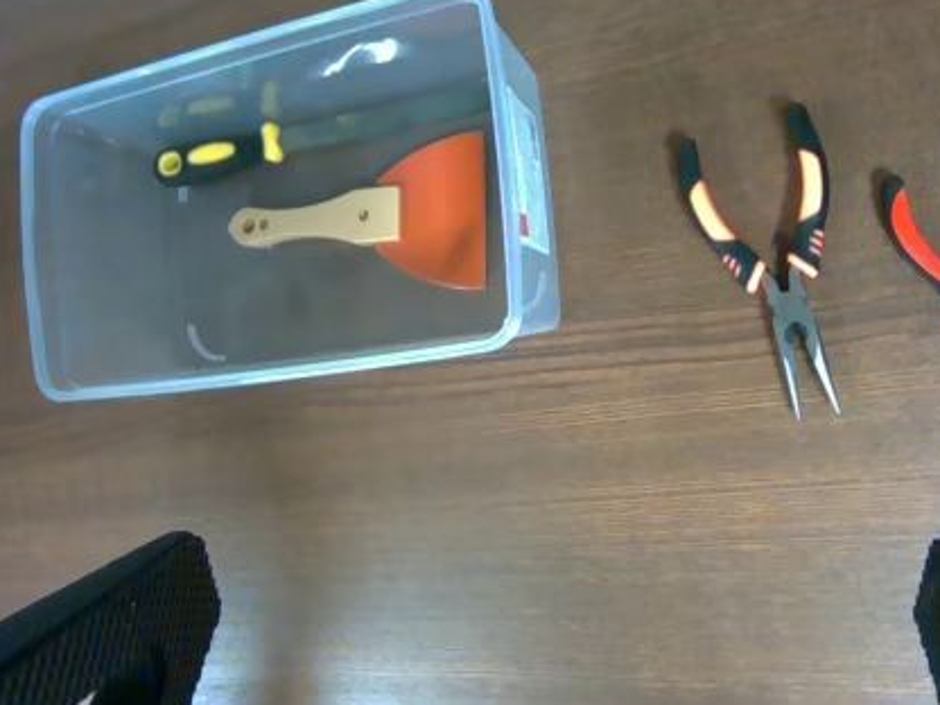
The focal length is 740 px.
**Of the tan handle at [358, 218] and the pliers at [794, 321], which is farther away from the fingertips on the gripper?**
tan handle

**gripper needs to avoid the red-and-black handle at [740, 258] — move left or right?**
left

